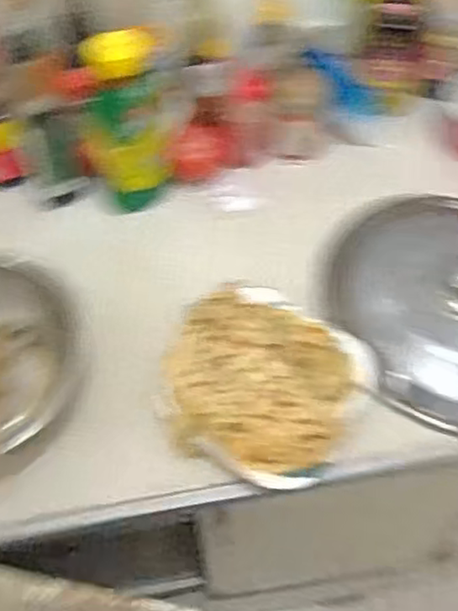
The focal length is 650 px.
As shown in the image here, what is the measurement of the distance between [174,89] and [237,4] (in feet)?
0.56

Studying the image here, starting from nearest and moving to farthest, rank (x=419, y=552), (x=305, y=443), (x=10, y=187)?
(x=305, y=443), (x=10, y=187), (x=419, y=552)

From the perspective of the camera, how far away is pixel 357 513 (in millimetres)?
1238

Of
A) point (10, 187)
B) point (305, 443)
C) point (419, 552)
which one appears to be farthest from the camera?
point (419, 552)

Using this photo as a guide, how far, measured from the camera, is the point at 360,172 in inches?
33.96

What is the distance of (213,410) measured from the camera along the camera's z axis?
65.6 centimetres

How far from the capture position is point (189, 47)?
0.83 meters

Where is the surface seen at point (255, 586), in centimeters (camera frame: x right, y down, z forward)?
(4.0, 47.0, 124.0)

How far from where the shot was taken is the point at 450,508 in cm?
118.8

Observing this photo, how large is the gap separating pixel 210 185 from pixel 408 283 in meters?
0.27

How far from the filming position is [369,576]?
123.0 cm

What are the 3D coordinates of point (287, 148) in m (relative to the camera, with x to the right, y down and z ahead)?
(0.078, -0.211, 0.848)

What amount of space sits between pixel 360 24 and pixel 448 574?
0.90 meters

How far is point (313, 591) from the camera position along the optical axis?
1.24 metres

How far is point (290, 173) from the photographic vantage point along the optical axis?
86.2 centimetres

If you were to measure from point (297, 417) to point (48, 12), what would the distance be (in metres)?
0.56

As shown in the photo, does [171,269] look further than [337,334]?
Yes

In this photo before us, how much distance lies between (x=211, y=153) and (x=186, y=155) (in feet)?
0.11

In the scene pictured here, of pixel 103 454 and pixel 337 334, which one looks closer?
pixel 337 334

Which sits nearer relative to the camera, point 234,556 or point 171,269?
point 171,269

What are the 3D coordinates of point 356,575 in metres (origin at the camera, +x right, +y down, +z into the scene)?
(0.210, 0.443, 1.234)

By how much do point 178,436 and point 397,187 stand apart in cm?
44.5

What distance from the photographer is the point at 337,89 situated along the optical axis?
822mm
